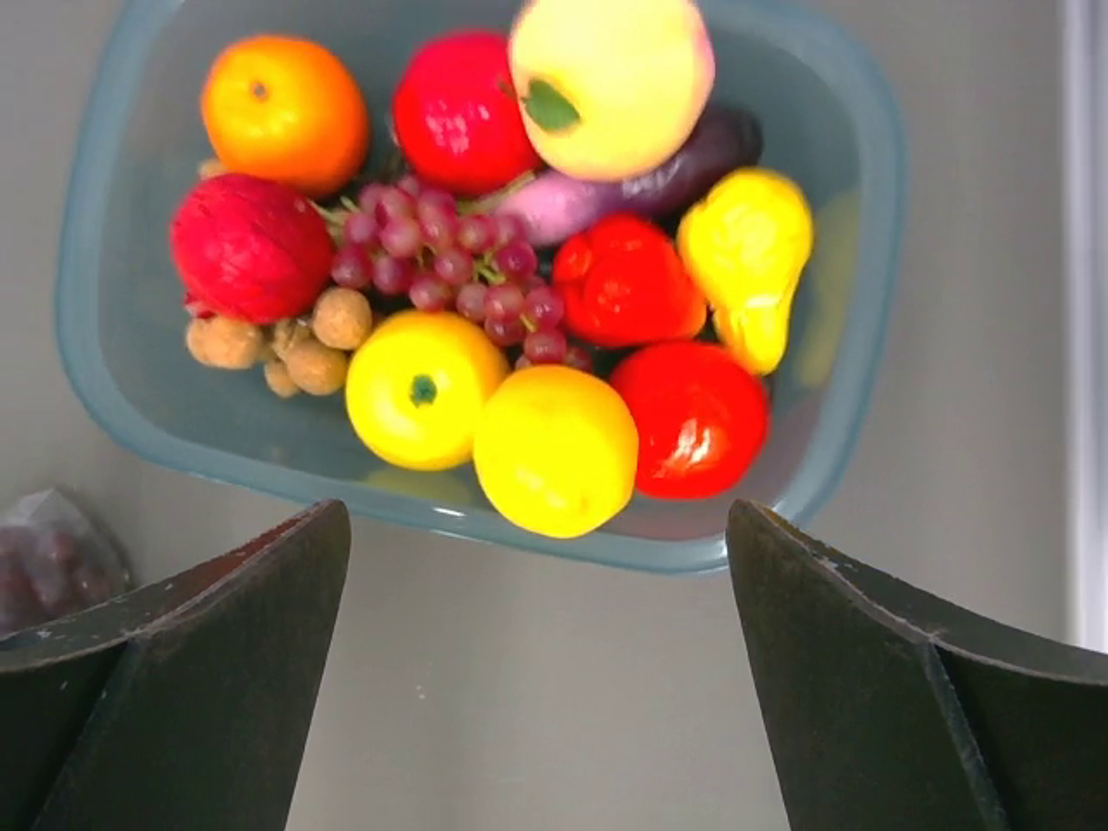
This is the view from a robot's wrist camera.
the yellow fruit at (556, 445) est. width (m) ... 0.064
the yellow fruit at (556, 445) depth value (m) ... 0.256
